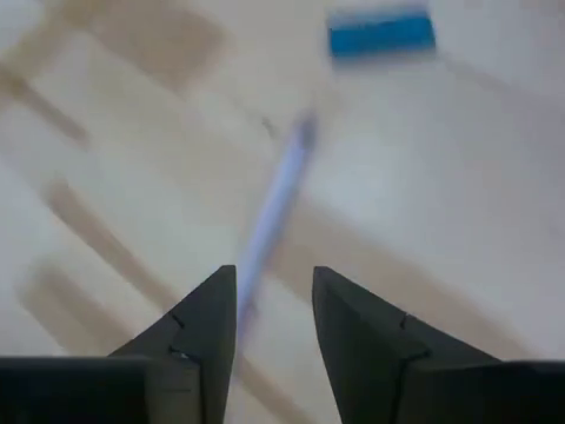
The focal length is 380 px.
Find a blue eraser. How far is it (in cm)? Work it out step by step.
Position in the image: (367, 34)
Edge pixels: (329, 37), (433, 29)
Size in the image = sqrt((433 - 329)^2 + (37 - 29)^2) = 104 px
Physical size: about 4.9 cm
Distance from the camera = focal length * physical size / size in the image = 380 * 4.9 / 104 = 17.9 cm
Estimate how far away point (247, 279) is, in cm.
17.0
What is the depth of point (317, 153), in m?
0.179
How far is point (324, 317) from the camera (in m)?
0.094
